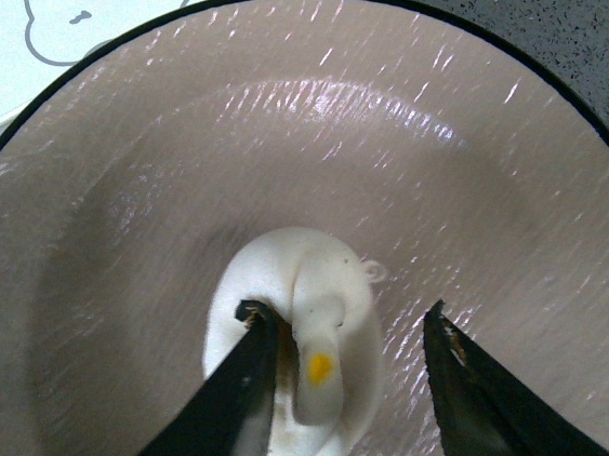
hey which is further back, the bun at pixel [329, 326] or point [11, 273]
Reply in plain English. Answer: Looking at the bun at pixel [329, 326] and point [11, 273], the one further back is point [11, 273].
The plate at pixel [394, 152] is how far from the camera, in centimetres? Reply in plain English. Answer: The plate at pixel [394, 152] appears at a camera distance of 14.2 centimetres.
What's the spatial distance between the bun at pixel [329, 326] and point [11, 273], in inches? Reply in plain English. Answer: As the crow flies, the bun at pixel [329, 326] to point [11, 273] is 3.8 inches.
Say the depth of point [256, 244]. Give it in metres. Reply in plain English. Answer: Point [256, 244] has a depth from the camera of 0.109 metres.
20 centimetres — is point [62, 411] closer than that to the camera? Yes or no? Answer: yes
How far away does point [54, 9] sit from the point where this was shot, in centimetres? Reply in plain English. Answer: In camera coordinates, point [54, 9] has a depth of 19.8 centimetres.
